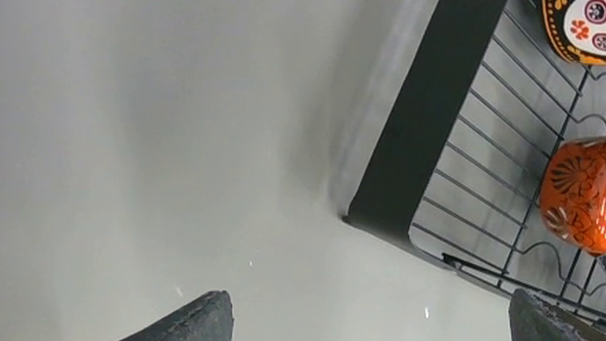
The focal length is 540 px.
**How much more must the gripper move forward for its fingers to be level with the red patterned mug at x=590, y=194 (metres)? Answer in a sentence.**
Measured along the approach axis, the fingertips are short of the red patterned mug at x=590, y=194 by 0.167 metres.

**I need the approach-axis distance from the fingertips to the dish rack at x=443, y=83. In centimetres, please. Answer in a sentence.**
Counting only the direction the gripper points, the dish rack at x=443, y=83 is ahead of the jaw tips by 14.9 centimetres.

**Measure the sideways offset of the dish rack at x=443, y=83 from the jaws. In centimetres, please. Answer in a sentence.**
Centering the tool tip on the dish rack at x=443, y=83 calls for a sideways translation of 3.6 centimetres to the right.

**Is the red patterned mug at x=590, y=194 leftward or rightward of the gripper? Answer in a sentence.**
Relative to the gripper, the red patterned mug at x=590, y=194 is on the right.

